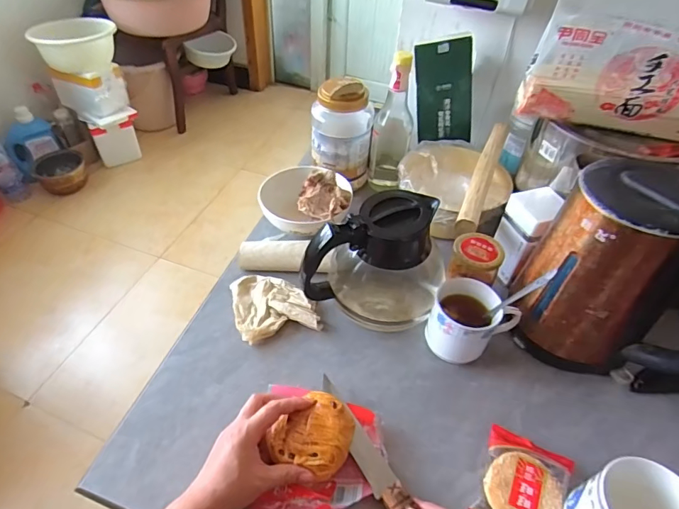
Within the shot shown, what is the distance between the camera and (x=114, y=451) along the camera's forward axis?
48.7 cm

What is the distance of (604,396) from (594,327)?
112mm

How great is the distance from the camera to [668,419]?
22.39 inches

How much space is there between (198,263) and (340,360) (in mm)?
1024

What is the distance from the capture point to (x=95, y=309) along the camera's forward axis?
1342 millimetres

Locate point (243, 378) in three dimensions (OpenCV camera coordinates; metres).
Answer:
(-0.126, 0.160, 0.563)

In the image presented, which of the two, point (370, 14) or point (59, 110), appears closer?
point (59, 110)

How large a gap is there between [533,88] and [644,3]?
129 millimetres

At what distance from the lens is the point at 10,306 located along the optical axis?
1.342m

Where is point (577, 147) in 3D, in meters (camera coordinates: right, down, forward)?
(0.318, -0.144, 0.621)

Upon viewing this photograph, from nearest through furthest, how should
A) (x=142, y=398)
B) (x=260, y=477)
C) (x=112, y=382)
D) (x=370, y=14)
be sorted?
(x=260, y=477) < (x=142, y=398) < (x=112, y=382) < (x=370, y=14)

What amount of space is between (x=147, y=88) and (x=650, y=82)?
5.869 ft

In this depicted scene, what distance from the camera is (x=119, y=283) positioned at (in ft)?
4.634

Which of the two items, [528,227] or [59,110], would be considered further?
[59,110]

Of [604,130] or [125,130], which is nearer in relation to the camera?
[604,130]

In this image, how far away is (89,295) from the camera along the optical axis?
139.0cm

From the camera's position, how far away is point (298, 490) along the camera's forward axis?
1.504 feet

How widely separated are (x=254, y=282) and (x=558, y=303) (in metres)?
0.403

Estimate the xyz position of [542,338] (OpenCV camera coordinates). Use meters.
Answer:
(0.253, 0.106, 0.576)

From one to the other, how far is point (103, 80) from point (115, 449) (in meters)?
1.529

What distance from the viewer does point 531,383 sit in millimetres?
588

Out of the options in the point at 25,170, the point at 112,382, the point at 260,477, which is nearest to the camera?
the point at 260,477

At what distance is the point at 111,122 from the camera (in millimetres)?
1684
